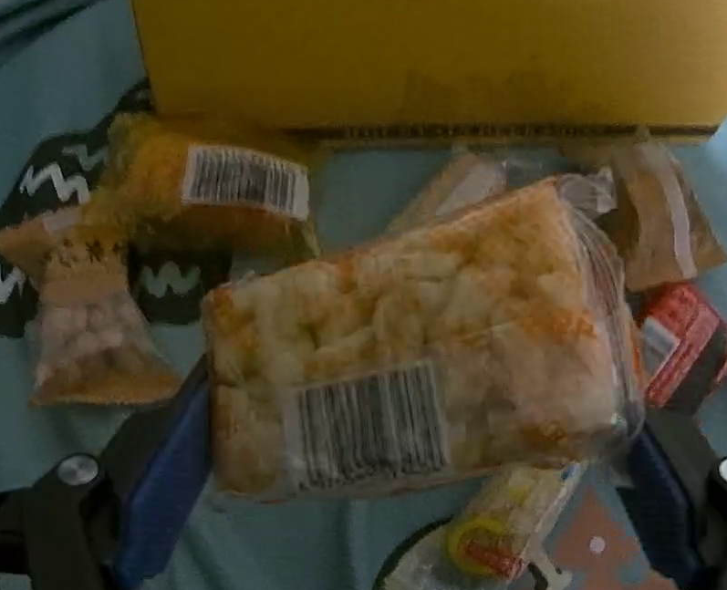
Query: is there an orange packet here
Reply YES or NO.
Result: YES
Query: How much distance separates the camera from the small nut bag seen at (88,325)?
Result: 20 cm
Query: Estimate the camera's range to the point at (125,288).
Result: 21 cm
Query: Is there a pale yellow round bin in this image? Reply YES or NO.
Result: NO
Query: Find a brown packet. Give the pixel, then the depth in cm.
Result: (662,215), 23 cm
